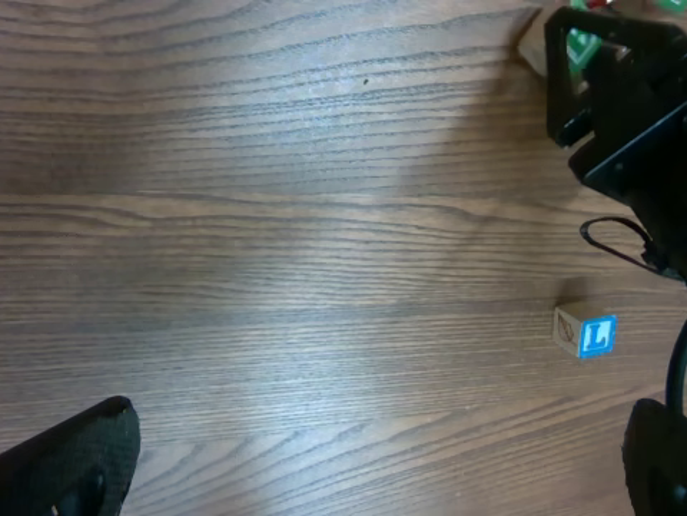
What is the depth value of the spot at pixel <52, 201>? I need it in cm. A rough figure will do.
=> 25 cm.
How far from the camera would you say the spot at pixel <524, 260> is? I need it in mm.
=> 327 mm.
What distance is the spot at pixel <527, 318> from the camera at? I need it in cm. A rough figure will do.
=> 34 cm.
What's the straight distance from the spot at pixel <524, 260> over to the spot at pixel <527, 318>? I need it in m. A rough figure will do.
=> 0.05 m.
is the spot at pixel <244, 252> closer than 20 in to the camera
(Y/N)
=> Y.
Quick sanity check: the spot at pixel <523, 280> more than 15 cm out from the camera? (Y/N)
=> Y.
